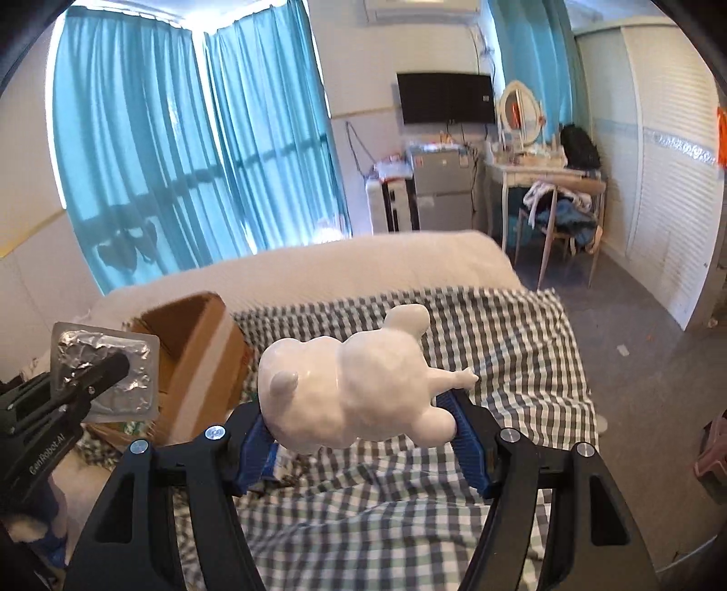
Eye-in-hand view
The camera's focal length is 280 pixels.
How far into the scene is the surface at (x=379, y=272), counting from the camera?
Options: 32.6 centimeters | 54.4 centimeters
54.4 centimeters
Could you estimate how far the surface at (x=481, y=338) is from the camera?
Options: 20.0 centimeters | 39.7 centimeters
39.7 centimeters
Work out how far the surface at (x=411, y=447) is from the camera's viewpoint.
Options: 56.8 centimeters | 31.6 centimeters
31.6 centimeters
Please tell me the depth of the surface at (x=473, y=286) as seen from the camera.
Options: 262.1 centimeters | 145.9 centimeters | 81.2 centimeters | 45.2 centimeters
45.2 centimeters
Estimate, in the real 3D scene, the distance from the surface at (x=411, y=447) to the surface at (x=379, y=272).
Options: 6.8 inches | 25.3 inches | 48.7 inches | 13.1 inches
13.1 inches
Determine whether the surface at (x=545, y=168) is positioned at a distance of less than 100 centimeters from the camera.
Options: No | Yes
No
